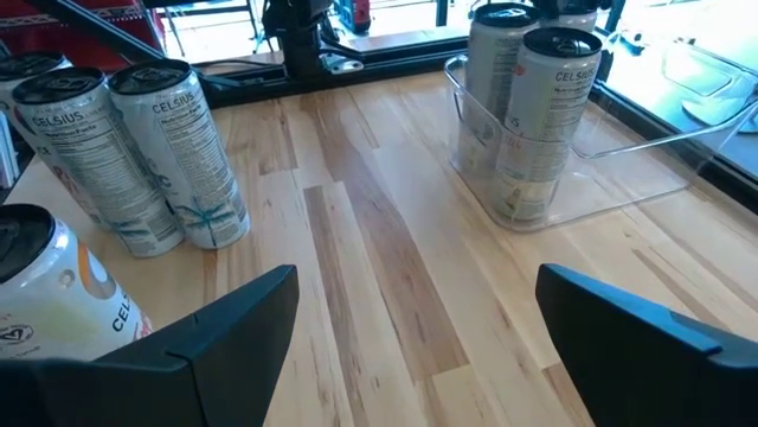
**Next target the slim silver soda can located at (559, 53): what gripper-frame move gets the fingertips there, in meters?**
0.107 m right, 0.066 m up and 0.187 m forward.

